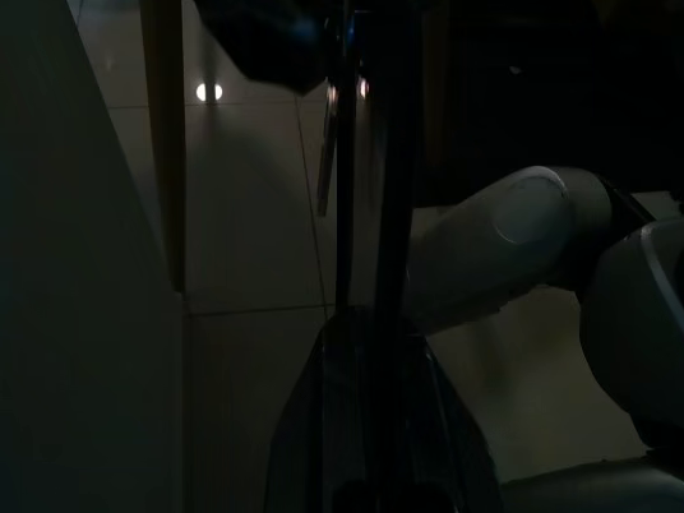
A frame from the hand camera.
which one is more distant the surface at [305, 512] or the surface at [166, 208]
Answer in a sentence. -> Looking at the surface at [305, 512] and the surface at [166, 208], the one further back is the surface at [166, 208].
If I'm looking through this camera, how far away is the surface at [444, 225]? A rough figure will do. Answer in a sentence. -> The estimated depth of the surface at [444, 225] from the camera is 380 millimetres.
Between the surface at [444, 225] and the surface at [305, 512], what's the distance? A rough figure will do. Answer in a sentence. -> Measured point to point, the surface at [444, 225] and the surface at [305, 512] are 328 millimetres apart.
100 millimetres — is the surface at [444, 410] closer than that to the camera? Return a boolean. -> true
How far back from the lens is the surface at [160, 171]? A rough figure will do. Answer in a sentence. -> The surface at [160, 171] lies at roughly 689 millimetres from the camera.
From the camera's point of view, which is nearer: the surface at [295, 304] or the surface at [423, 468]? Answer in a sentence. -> Checking the surface at [295, 304] against the surface at [423, 468], the one with less depth is the surface at [423, 468].
